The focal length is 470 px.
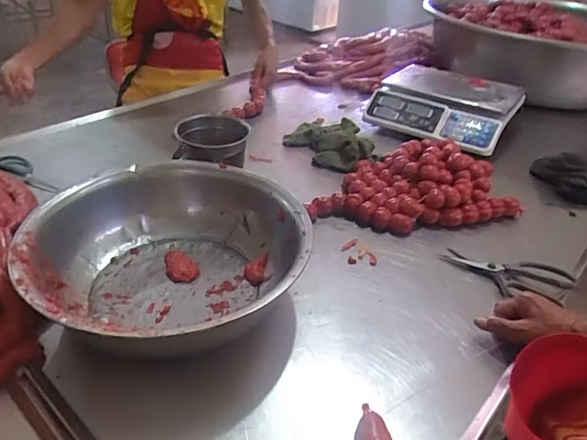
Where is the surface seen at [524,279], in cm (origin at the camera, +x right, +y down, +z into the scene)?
(36.9, 9.5, 75.7)

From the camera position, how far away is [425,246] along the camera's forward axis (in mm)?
828

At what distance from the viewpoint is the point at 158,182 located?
2.553 feet

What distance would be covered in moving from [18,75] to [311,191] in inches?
30.77

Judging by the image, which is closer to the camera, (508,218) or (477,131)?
(508,218)

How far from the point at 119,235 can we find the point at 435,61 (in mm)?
1338

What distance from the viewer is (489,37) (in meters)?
1.43

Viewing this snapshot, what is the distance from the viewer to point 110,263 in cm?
73.1

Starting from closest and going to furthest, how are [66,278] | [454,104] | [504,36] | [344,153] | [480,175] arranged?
[66,278], [480,175], [344,153], [454,104], [504,36]

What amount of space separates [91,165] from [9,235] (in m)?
0.52

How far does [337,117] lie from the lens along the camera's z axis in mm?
1259

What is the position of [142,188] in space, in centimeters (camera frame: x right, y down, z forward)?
(-24.7, -5.2, 77.2)

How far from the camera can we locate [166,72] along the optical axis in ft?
4.34

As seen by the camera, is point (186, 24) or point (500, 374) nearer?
point (500, 374)

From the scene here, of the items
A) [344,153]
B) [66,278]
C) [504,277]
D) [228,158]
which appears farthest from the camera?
[344,153]

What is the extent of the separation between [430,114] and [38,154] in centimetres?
92.2

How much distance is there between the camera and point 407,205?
87.1 centimetres

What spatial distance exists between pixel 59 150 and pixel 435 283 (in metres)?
0.87

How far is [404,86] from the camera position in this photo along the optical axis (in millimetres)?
1283

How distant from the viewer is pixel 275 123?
3.935 ft

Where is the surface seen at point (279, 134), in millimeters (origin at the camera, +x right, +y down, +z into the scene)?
(-35, -212, 1169)

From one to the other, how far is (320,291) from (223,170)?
0.852 ft

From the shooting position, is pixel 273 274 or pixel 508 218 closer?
pixel 273 274
